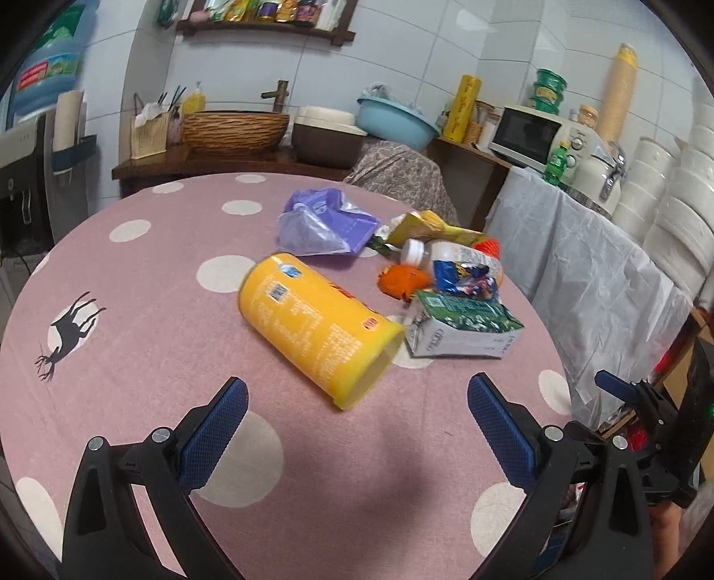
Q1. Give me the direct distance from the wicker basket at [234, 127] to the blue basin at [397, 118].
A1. 54.5 centimeters

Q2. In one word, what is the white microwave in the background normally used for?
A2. Heating

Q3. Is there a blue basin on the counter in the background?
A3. Yes, a blue basin is on the counter in the background.

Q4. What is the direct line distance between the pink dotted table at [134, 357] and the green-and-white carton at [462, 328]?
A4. 27.9 centimeters

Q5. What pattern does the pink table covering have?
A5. The pink table covering has a pattern of white spots.

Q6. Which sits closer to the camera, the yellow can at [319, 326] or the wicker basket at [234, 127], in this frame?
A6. the yellow can

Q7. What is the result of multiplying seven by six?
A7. Forty-two

